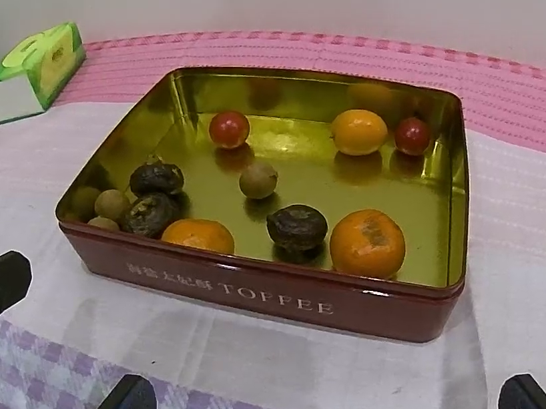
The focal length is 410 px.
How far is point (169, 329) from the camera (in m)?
0.22
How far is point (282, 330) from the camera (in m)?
0.22
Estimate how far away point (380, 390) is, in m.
0.20
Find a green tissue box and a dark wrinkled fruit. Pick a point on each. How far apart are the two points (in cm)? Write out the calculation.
Green tissue box: pixel (35, 72), depth: about 33.2 cm
Dark wrinkled fruit: pixel (298, 229), depth: about 23.1 cm
Offset in the image plane: about 35.8 cm
Depth offset = 33.2 - 23.1 = 10.1 cm
Distance = sqrt(offset in the image plane^2 + depth offset^2) = sqrt(35.8^2 + 10.1^2) = 37.2 cm
